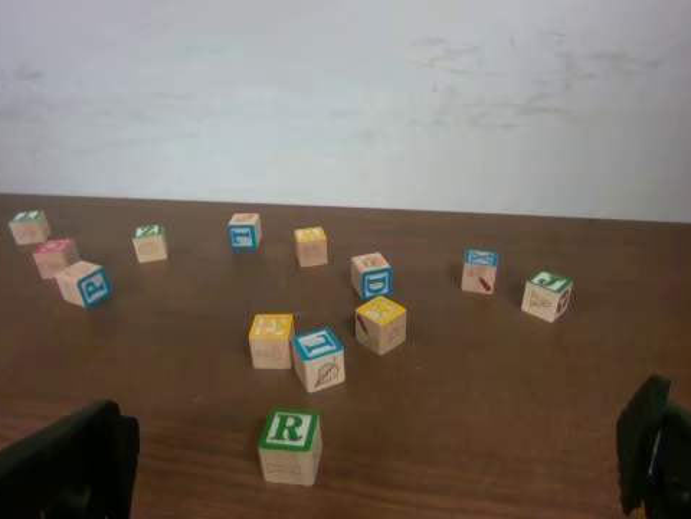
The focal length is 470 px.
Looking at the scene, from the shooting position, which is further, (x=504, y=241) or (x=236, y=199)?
(x=236, y=199)

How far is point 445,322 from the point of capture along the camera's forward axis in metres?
0.409

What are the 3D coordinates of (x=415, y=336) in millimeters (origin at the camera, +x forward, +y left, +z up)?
(392, -59, -65)

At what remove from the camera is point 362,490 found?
0.887 feet

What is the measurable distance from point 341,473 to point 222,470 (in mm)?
73

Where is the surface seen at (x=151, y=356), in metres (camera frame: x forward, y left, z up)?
(0.382, 0.157, -0.079)

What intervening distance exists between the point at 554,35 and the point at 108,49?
1.754 ft

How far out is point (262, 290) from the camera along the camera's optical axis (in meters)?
0.464

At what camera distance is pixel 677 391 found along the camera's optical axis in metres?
0.327

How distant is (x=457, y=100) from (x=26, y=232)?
537mm

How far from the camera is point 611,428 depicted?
0.989 feet

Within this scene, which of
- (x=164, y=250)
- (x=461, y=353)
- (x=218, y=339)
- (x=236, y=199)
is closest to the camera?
(x=461, y=353)

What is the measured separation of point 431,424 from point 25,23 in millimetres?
679

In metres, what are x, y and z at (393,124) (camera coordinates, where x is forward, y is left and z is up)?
(0.574, -0.060, 0.166)

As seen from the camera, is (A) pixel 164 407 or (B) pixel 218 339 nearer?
(A) pixel 164 407

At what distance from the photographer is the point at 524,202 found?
59.3 centimetres

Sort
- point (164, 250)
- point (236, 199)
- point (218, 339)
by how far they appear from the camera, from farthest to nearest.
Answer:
point (236, 199) → point (164, 250) → point (218, 339)

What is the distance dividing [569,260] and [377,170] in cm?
25.5

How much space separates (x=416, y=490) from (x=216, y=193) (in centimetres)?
50.7

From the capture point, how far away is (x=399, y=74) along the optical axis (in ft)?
1.789

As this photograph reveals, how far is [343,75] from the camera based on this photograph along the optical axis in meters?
0.557

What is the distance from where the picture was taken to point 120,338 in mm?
404

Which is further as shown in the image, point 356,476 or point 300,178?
point 300,178
